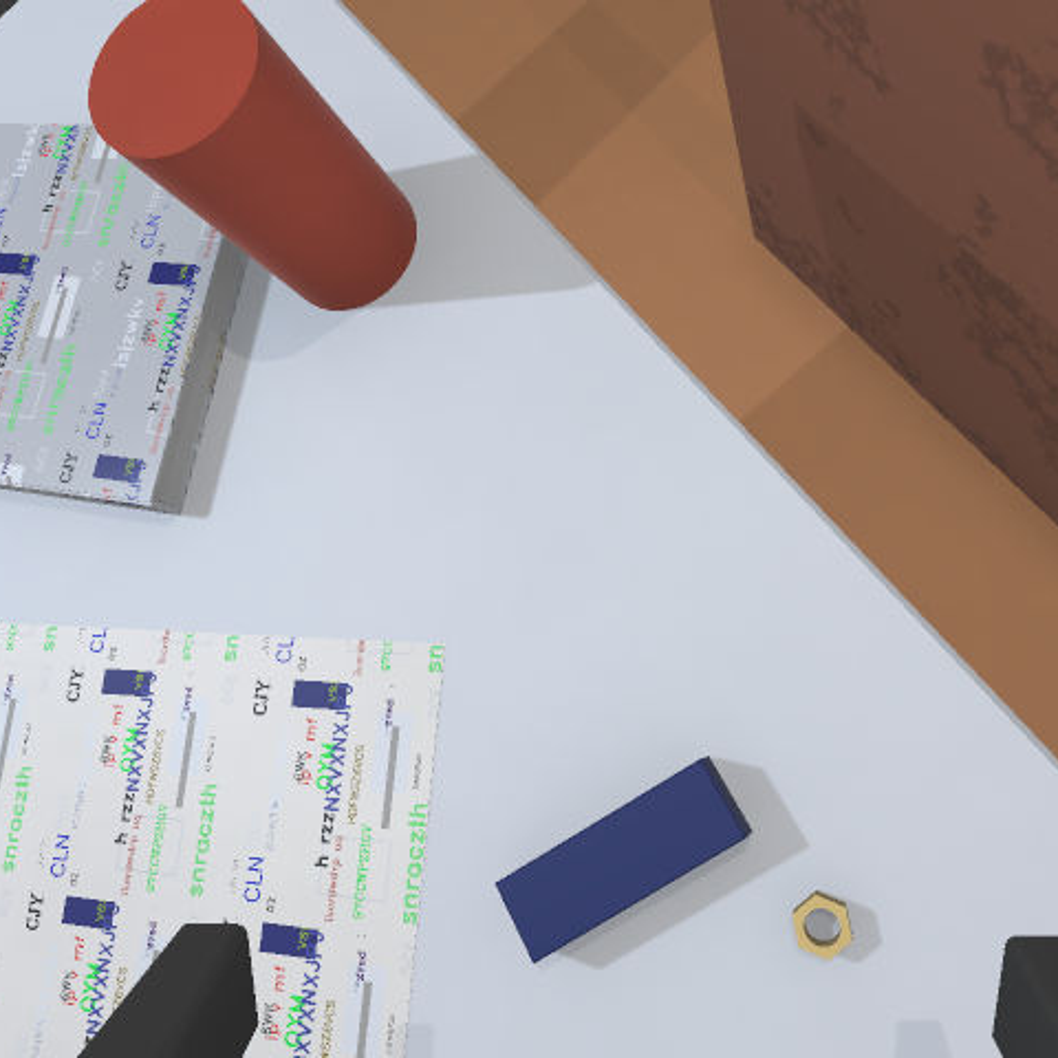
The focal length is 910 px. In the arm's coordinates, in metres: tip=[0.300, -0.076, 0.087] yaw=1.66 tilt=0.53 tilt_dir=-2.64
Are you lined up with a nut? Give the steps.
Nut: at (812, 942)
Going straight down, the gripper lands at: (728, 862)
Offset right in the image ≈ 0.021 m
Offset up in the image ≈ -0.016 m
Image right, in the arm's axes = (cos(yaw), sin(yaw)) = (cos(1.66), sin(1.66)) = (-0.089, 0.996)
Image up, in the arm's axes = (-sin(yaw), cos(yaw)) = (-0.996, -0.089)
Move = offset right · image right + offset up · image up = 0.021 · (-0.089, 0.996) + (-0.016) · (-0.996, -0.089) = (0.014, 0.022) m
Target = tip + move = (0.300, -0.076) + (0.014, 0.022) = (0.314, -0.054) m
Distance to move = √(0.014² + 0.022²) = 0.026 m
Lined up (within 0.02 m)? 0.026 ≥ 0.02, so no
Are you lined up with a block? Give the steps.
Block: at (622, 858)
Going straight down, the gripper lands at: (728, 862)
Offset right in the image ≈ -0.024 m
Offset up in the image ≈ 0.002 m
Image right, in the arm's axes = (cos(yaw), sin(yaw)) = (cos(1.66), sin(1.66)) = (-0.089, 0.996)
Image up, in the arm's axes = (-sin(yaw), cos(yaw)) = (-0.996, -0.089)
Move = offset right · image right + offset up · image up = -0.024 · (-0.089, 0.996) + 0.002 · (-0.996, -0.089) = (0.000, -0.024) m
Target = tip + move = (0.300, -0.076) + (0.000, -0.024) = (0.300, -0.100) m
Distance to move = √(0.000² + (-0.024)²) = 0.024 m
Lined up (within 0.02 m)? 0.024 ≥ 0.02, so no
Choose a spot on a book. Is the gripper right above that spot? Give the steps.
Book: at (62, 316)
Going straight down, the gripper lands at: (728, 862)
Offset right in the image ≈ -0.218 m
Offset up in the image ≈ 0.164 m
Image right, in the arm's axes = (cos(yaw), sin(yaw)) = (cos(1.66), sin(1.66)) = (-0.089, 0.996)
Image up, in the arm's axes = (-sin(yaw), cos(yaw)) = (-0.996, -0.089)
Move = offset right · image right + offset up · image up = -0.218 · (-0.089, 0.996) + 0.164 · (-0.996, -0.089) = (-0.144, -0.232) m
Target = tip + move = (0.300, -0.076) + (-0.144, -0.232) = (0.156, -0.308) m
Distance to move = √((-0.144)² + (-0.232)²) = 0.273 m
Lined up (within 0.02 m)? 0.273 ≥ 0.02, so no
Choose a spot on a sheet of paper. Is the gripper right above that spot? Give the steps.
Sheet of paper: at (166, 827)
Going straight down, the gripper lands at: (728, 862)
Offset right in the image ≈ -0.167 m
Offset up in the image ≈ 0.002 m
Image right, in the arm's axes = (cos(yaw), sin(yaw)) = (cos(1.66), sin(1.66)) = (-0.089, 0.996)
Image up, in the arm's axes = (-sin(yaw), cos(yaw)) = (-0.996, -0.089)
Move = offset right · image right + offset up · image up = -0.167 · (-0.089, 0.996) + 0.002 · (-0.996, -0.089) = (0.013, -0.167) m
Target = tip + move = (0.300, -0.076) + (0.013, -0.167) = (0.313, -0.243) m
Distance to move = √(0.013² + (-0.167)²) = 0.168 m
Lined up (within 0.02 m)? 0.168 ≥ 0.02, so no
